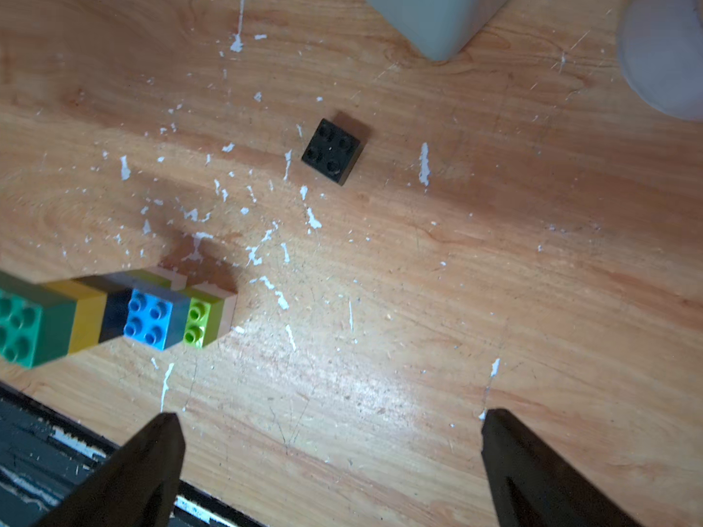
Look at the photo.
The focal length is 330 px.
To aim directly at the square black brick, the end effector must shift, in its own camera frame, up.
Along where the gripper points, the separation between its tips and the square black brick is seventeen centimetres.
